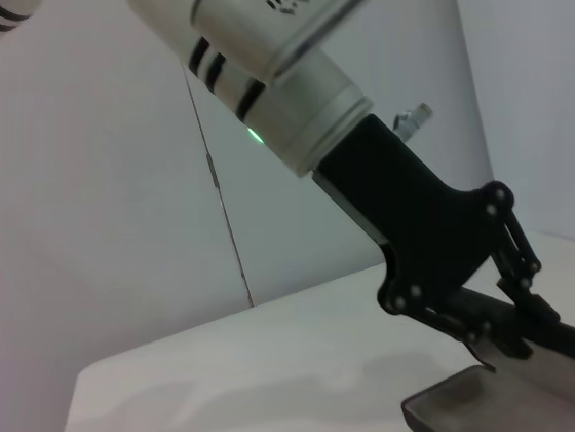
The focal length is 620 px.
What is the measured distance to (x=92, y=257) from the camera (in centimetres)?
76.4

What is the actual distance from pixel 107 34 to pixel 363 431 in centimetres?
51.6

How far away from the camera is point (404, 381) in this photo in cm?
52.3

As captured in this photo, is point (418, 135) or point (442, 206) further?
point (418, 135)

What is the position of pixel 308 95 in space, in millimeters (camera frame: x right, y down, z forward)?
(11, -61, 315)

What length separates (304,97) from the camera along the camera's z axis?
1.033 ft

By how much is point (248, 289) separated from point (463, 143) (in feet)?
1.123

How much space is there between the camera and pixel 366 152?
318mm

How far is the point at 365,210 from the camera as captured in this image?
32.2cm

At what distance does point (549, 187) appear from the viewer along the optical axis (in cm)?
72.8

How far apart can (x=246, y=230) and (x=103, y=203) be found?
17.6cm

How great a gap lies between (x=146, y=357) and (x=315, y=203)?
27.8 cm

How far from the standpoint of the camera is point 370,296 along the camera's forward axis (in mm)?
721

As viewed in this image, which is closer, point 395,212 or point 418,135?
point 395,212

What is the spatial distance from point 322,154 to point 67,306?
552 mm

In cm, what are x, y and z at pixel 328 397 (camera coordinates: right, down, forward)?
(3.5, 15.4, 53.0)

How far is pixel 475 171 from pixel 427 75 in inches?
5.73

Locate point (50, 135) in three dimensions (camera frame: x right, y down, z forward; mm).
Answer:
(-272, -93, 729)

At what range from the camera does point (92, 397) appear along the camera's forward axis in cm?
65.4

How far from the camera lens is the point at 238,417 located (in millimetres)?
539

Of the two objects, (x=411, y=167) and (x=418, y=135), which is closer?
(x=411, y=167)
